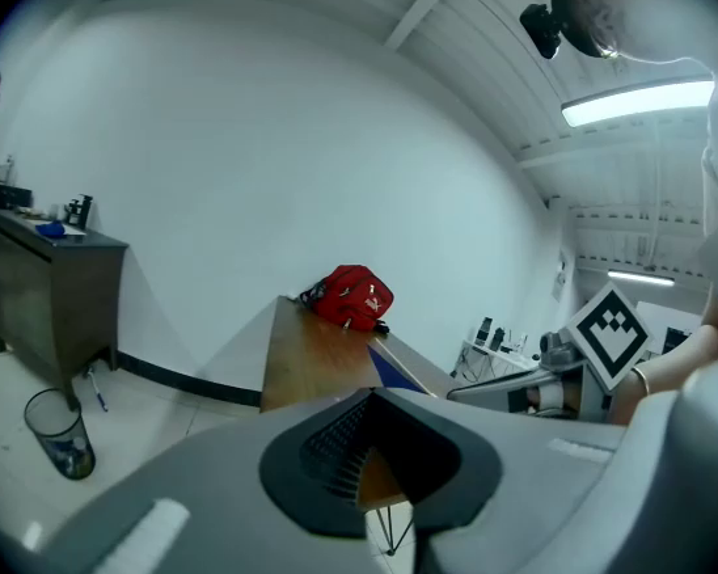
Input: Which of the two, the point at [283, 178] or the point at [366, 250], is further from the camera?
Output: point at [366, 250]
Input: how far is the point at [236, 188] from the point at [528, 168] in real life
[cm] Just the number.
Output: 277.6
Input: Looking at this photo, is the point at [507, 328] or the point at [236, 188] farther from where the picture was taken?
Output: point at [507, 328]
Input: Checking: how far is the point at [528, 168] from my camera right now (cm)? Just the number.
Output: 163.9
